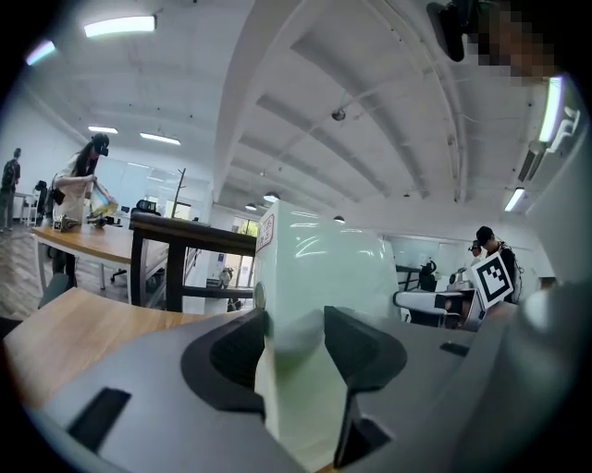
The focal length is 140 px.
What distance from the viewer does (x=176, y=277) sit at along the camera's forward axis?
40.3 cm

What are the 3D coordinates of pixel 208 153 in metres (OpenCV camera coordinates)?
(-2.908, -2.848, 3.849)

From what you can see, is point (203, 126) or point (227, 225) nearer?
point (203, 126)

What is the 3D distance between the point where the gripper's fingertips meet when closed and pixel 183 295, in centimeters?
55.5

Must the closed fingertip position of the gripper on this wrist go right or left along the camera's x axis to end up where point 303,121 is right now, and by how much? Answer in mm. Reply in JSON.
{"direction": "right", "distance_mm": 200}

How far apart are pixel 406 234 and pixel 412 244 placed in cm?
128.6

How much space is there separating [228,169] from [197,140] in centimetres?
182.9

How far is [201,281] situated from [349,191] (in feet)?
20.728

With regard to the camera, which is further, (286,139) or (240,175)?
(240,175)

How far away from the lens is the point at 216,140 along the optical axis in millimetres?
1614

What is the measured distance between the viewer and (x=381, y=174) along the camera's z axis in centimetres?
405.3

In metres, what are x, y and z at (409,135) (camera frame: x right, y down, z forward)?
(2.467, -2.234, 2.110)

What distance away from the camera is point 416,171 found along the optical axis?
3106 mm

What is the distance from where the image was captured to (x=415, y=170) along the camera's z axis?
308.8 centimetres

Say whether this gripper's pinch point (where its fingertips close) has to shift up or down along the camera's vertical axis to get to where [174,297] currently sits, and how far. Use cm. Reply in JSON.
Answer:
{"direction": "down", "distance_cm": 17.1}

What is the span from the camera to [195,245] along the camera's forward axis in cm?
43.3

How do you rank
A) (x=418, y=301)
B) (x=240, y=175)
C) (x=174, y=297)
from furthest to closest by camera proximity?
(x=240, y=175) → (x=174, y=297) → (x=418, y=301)

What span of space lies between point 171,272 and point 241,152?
508.0 cm

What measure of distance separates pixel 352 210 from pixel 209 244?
23.398ft

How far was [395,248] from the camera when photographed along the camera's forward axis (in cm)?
601.0

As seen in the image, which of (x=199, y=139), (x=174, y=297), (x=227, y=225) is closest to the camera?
(x=174, y=297)

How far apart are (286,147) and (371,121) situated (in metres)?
2.602

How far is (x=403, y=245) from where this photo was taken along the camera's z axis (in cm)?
571.8

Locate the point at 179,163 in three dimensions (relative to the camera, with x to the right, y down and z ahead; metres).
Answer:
(-3.959, -2.563, 3.670)

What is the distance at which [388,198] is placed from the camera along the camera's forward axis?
17.226 feet

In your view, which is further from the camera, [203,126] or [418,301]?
[203,126]

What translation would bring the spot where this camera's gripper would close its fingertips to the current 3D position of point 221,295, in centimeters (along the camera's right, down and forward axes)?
(-30.7, 17.9, 39.9)
